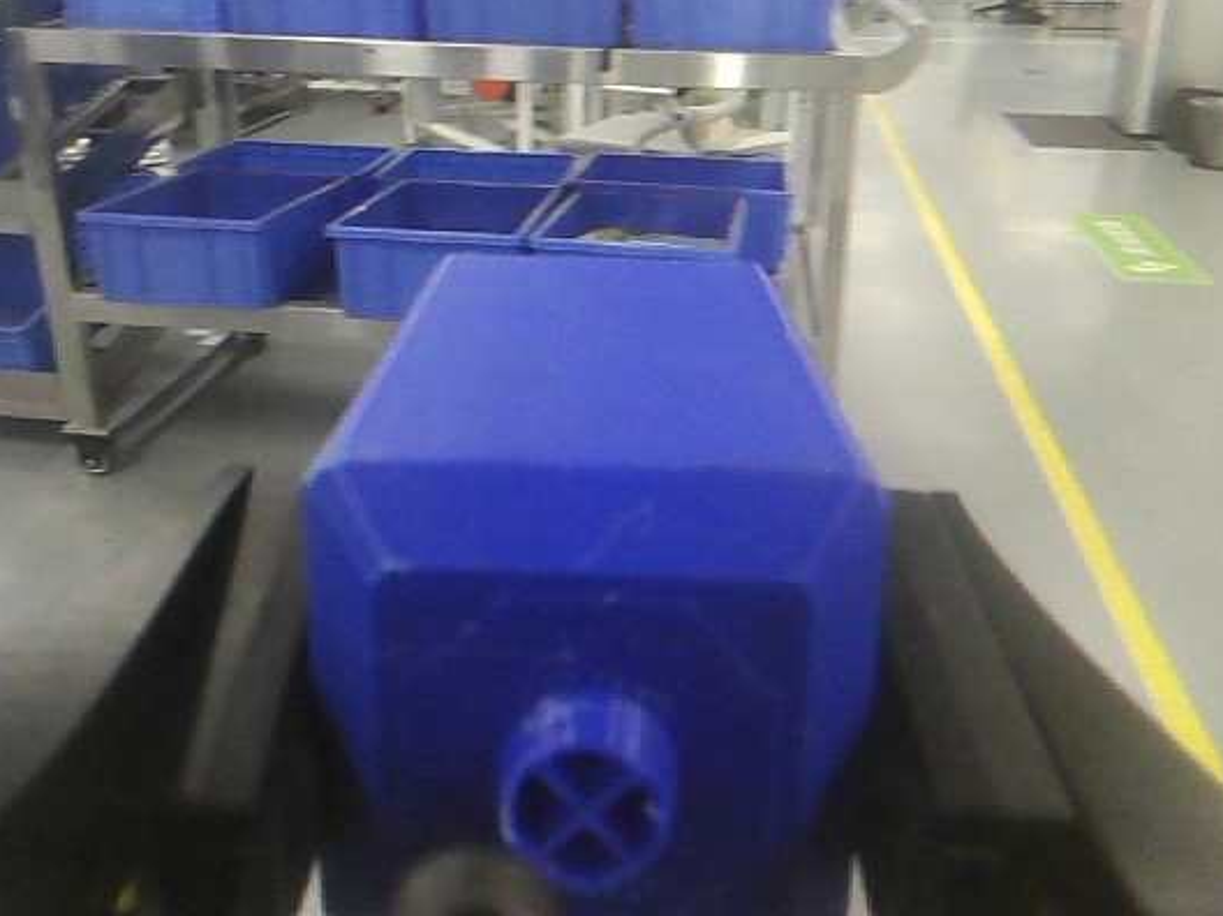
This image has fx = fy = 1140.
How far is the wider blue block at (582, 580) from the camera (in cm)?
8.4
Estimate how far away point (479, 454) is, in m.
0.082
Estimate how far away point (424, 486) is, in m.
0.080
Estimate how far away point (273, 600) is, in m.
0.089
